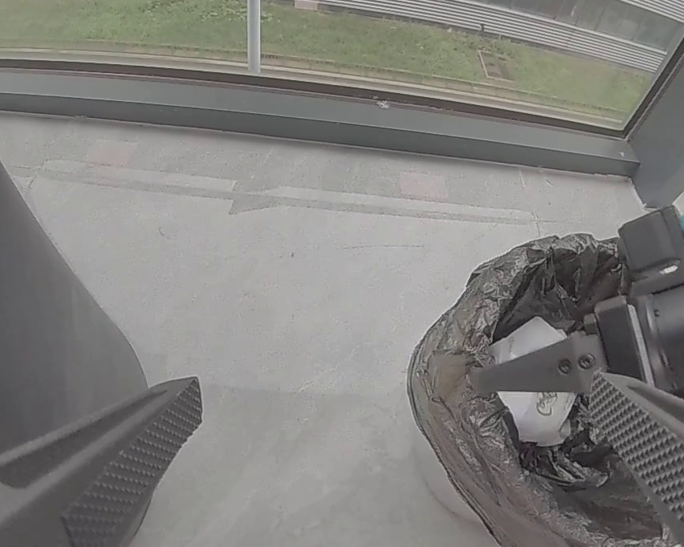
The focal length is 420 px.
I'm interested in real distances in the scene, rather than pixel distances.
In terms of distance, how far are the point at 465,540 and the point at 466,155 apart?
0.55 metres

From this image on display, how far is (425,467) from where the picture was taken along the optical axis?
430 mm

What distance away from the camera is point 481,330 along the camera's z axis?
0.833 ft

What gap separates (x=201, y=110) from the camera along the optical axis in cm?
59.7

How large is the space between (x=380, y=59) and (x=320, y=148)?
173 millimetres

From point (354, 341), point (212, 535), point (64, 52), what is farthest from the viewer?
point (64, 52)

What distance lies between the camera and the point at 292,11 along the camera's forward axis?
0.54m

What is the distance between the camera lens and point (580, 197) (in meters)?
0.66

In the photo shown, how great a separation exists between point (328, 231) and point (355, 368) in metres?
0.19

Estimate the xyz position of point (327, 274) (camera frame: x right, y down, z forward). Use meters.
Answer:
(-0.017, 0.002, 0.531)

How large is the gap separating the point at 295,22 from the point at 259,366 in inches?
18.86

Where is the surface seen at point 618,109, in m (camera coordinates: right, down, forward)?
(0.535, -0.297, 0.656)

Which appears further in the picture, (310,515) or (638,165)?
(638,165)

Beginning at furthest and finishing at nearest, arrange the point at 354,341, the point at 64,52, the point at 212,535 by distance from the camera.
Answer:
the point at 64,52, the point at 354,341, the point at 212,535

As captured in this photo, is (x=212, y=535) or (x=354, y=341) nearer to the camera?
(x=212, y=535)

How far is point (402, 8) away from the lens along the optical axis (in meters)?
0.52

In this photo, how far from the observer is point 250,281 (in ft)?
1.68

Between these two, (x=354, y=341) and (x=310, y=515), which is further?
(x=354, y=341)

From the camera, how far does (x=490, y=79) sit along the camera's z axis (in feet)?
2.04

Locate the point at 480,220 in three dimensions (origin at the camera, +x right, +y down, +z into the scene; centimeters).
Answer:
(20.8, -7.4, 60.4)

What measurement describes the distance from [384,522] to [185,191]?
1.548 feet

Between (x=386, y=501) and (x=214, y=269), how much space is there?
32.3 centimetres

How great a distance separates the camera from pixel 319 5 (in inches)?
20.69
